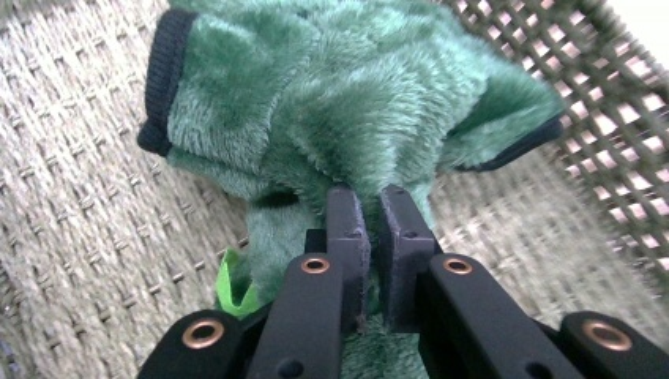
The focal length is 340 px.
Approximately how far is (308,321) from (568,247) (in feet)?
0.55

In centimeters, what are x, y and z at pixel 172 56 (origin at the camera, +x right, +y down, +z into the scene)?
(-4.9, -4.0, 10.3)

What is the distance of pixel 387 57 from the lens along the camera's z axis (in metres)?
0.12

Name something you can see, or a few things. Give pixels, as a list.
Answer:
- small bright green tag (232,288)
- green plush garment (347,101)

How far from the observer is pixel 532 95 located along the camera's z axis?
0.388 ft

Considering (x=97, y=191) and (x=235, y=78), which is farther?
(x=97, y=191)

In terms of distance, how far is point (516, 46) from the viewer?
0.547 ft

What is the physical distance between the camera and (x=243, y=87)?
118 millimetres

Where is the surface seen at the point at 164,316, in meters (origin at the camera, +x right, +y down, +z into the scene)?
(-0.074, 0.055, 0.148)

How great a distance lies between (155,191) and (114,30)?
0.306 feet

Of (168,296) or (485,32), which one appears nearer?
(168,296)

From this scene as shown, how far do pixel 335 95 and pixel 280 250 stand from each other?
5.8 cm

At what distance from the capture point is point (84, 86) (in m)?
0.17

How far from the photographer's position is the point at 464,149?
0.426ft

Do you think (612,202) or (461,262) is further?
(612,202)

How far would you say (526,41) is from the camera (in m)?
0.16

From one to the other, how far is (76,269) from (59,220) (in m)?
0.02

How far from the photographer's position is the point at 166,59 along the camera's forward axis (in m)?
0.10
